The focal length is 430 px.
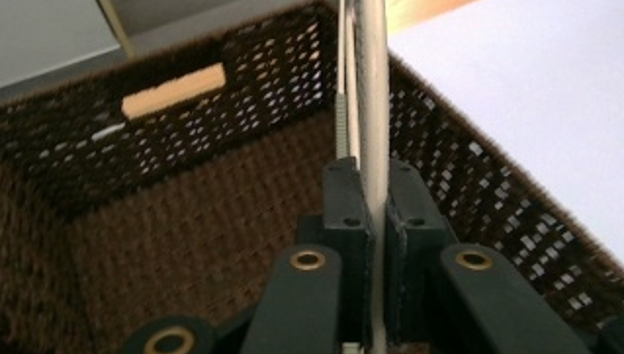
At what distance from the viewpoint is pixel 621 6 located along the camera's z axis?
507 millimetres

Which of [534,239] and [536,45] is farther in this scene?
[536,45]

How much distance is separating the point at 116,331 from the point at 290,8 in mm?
267

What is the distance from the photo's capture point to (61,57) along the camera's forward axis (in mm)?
1288

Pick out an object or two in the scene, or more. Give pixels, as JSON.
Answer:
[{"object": "hanger", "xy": [374, 81]}]

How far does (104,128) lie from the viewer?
316mm

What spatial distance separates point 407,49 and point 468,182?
0.259 m

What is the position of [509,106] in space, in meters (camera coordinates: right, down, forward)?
(0.197, -0.070, 0.416)

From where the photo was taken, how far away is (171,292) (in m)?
0.314

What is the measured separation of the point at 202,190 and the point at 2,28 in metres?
1.154

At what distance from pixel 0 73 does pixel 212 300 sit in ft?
4.200

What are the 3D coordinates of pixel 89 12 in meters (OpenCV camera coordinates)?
(-0.658, -0.485, 1.253)

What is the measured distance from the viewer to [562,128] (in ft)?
1.302

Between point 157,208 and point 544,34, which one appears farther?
point 544,34

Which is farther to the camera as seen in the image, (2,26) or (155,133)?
(2,26)

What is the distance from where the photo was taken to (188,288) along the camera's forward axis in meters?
0.315

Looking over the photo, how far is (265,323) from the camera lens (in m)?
0.059

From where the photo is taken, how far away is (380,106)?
85 millimetres
